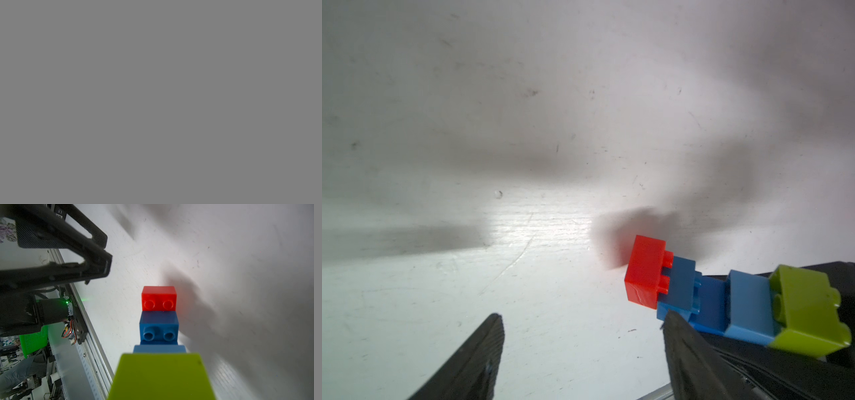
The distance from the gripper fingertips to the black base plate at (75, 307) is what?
300 mm.
